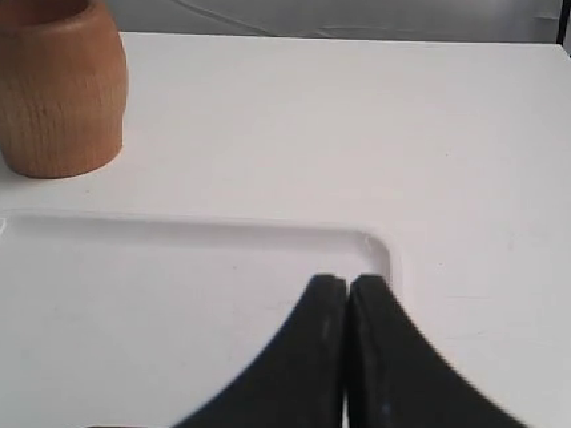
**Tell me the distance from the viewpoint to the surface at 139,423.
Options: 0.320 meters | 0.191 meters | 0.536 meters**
0.320 meters

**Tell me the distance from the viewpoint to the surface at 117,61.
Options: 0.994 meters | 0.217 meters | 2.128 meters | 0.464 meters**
0.464 meters

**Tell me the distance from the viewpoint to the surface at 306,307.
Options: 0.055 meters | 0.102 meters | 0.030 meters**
0.102 meters

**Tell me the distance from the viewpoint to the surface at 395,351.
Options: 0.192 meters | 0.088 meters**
0.088 meters

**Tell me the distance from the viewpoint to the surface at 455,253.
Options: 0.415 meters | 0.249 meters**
0.415 meters

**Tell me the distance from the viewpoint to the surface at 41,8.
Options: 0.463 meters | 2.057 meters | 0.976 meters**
0.463 meters

